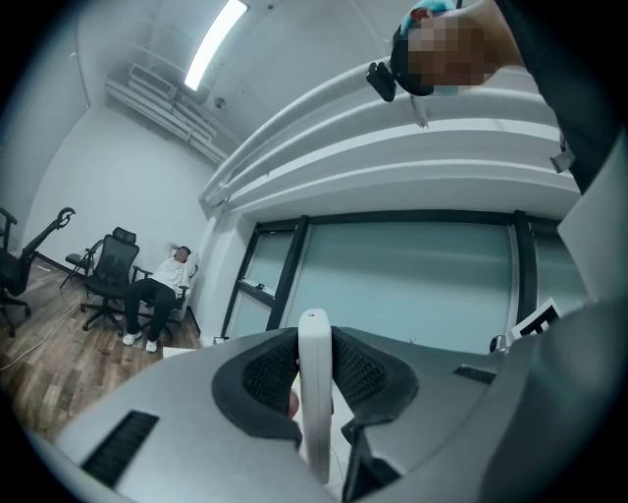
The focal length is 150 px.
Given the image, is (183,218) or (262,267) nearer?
(262,267)

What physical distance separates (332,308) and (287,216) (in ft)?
3.50

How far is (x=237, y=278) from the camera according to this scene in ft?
6.15

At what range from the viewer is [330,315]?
41.67 inches

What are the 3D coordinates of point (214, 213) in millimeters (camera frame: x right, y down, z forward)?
(-1665, -666, 2169)

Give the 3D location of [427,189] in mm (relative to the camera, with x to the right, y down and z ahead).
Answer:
(623, -351, 652)

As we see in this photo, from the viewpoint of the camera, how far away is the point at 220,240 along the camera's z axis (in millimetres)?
2090

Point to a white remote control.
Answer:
(314, 393)

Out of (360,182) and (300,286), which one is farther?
(300,286)

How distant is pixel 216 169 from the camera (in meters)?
2.33

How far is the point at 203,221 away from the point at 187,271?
106.2 centimetres

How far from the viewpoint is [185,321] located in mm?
1794

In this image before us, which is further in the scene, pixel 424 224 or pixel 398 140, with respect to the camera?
pixel 424 224

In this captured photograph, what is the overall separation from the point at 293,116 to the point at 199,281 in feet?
8.95

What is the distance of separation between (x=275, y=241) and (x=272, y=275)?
1.418 ft

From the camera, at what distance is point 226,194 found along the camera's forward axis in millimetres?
1791

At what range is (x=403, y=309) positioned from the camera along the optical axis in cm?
78.0

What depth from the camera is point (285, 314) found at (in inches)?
51.01
